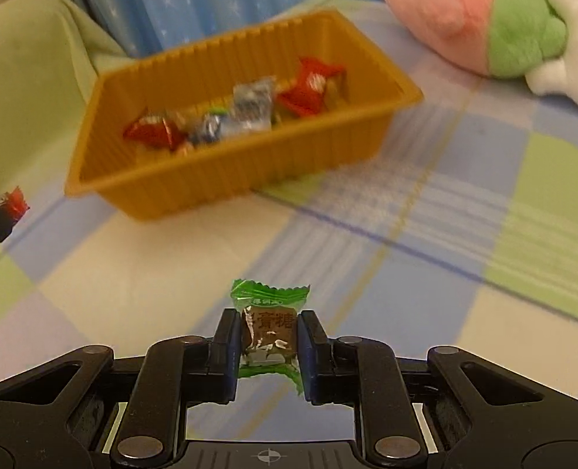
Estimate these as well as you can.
- Estimate depth: the spot at pixel (212, 14).
- 910 mm.
- Compute the depth of the spot at pixel (41, 291) in camera coordinates.
- 322 mm.
- How much distance separates the camera from the spot at pixel (247, 40)?
- 425 mm.
- Compute the depth of the spot at pixel (194, 19) in camera coordinates.
- 1017 mm.
- Depth reading at the spot at pixel (475, 44)?
- 360 mm.
- In this picture, how far from the camera is the spot at pixel (37, 23)?
- 977 mm.
- Tell me the distance between the camera and the spot at pixel (365, 20).
- 563 mm.
- What's the as-the-crow-flies distance from the spot at pixel (365, 20) to the spot at pixel (194, 19)?
- 627 mm.
